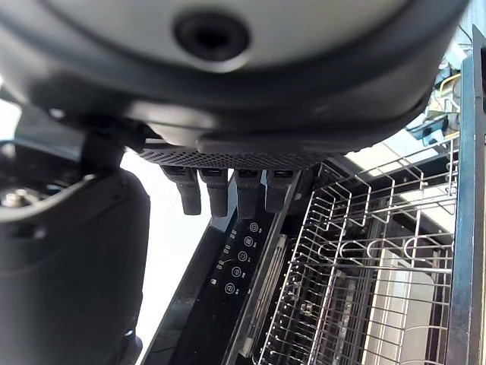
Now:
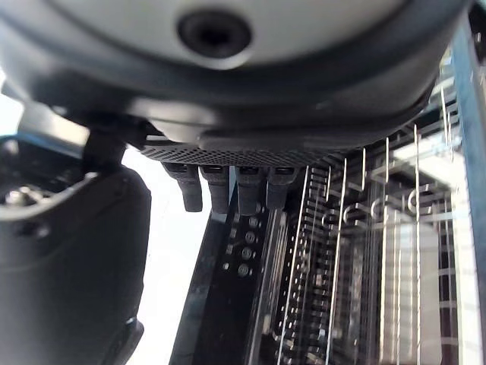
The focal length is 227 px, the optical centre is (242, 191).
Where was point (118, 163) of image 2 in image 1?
on the gripper
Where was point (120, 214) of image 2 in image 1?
on the gripper
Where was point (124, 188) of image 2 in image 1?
on the gripper
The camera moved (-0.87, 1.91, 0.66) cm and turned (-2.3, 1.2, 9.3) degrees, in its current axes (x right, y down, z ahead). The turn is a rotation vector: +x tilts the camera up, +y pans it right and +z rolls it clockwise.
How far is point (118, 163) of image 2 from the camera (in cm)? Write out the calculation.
Same point in image 1: it moves with the camera, so can't triangulate
Estimated depth ≈ 6.3 cm
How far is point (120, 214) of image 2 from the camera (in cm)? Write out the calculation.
Same point in image 1: it moves with the camera, so can't triangulate
Estimated depth ≈ 6.4 cm
